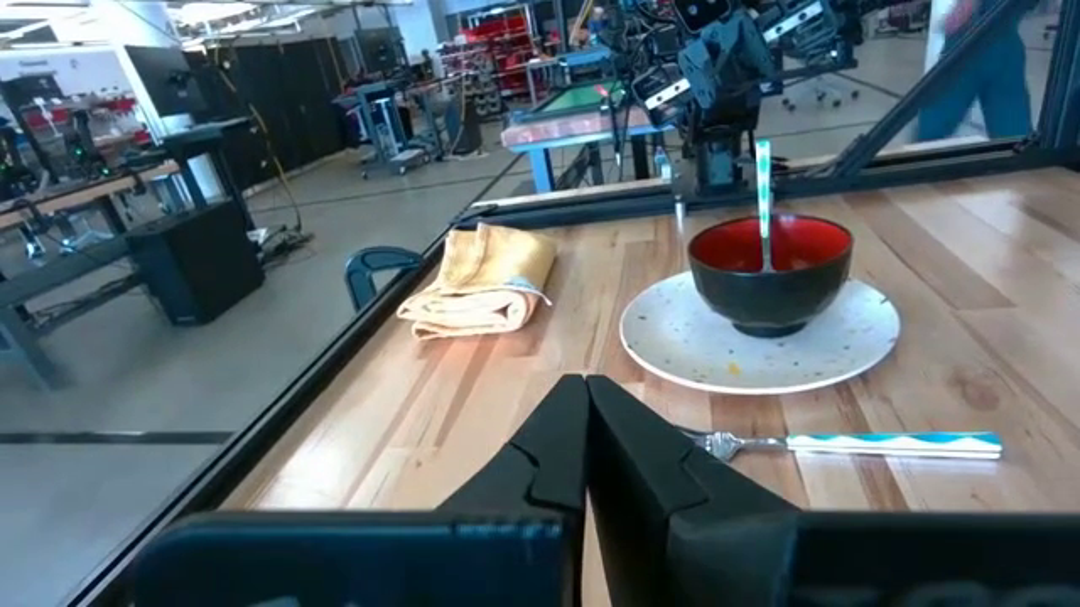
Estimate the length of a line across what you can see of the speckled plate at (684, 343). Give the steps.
True size ≈ 19.4 cm
Edges: (621, 328), (894, 342)
Size in the image = √((894 - 621)² + (342 - 328)²) = 273 px
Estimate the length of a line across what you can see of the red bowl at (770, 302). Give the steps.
True size ≈ 10.1 cm
Edges: (694, 275), (846, 275)
Size in the image = 846 - 694 = 152 px
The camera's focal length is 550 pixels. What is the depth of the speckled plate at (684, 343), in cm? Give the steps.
Distance = focal length × true size / size in the image = 550 × 19.4 / 273 = 39.1 cm
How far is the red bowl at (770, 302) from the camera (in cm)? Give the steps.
Distance = focal length × true size / size in the image = 550 × 10.1 / 152 = 36.5 cm
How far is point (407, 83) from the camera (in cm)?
547.9
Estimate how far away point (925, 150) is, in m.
0.690
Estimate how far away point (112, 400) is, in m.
2.531
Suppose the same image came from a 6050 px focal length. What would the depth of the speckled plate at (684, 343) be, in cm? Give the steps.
Distance = focal length × true size / size in the image = 6050 × 19.4 / 273 = 429.9 cm
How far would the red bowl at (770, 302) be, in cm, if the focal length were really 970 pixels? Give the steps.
Distance = focal length × true size / size in the image = 970 × 10.1 / 152 = 64.5 cm
